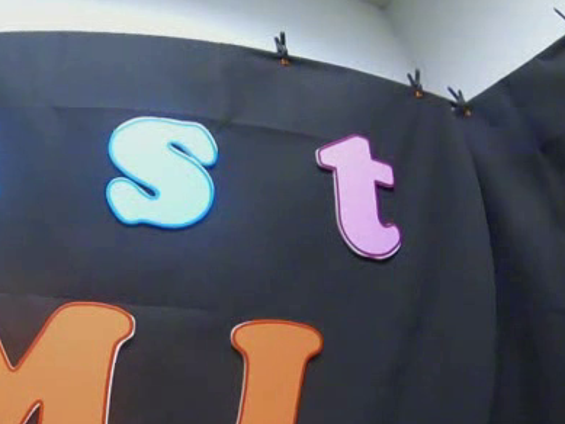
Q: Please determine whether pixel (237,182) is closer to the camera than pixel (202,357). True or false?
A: false
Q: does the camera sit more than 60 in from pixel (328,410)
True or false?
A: false
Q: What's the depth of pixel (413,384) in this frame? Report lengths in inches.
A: 32.1
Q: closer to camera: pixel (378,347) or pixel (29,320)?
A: pixel (29,320)
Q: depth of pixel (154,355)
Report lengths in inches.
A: 25.7
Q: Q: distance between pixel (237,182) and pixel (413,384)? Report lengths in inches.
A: 20.4
